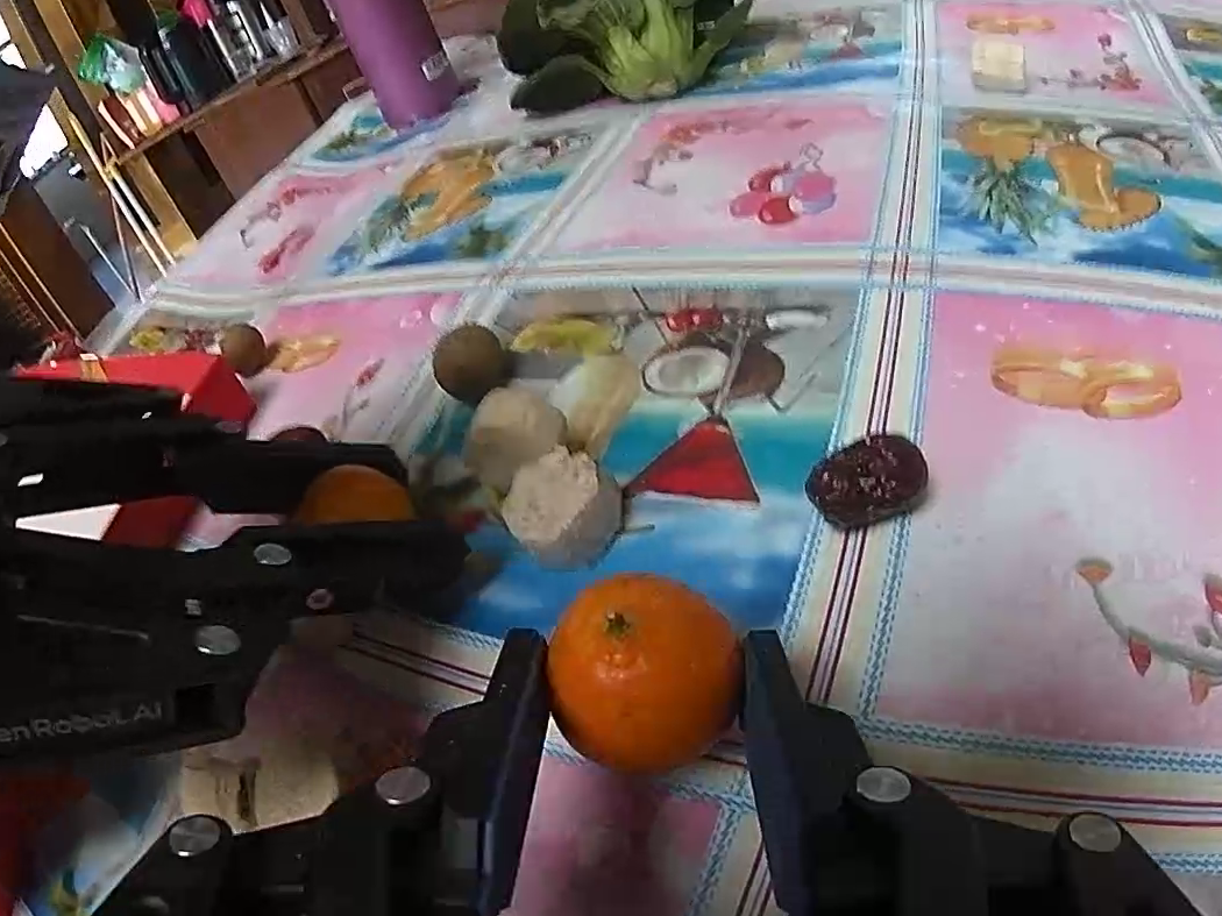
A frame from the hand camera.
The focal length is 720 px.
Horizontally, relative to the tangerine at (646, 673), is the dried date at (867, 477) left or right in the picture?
right
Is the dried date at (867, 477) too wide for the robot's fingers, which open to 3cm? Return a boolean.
False
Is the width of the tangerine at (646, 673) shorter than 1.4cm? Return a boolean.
False
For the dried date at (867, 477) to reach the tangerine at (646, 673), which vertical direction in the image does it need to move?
down
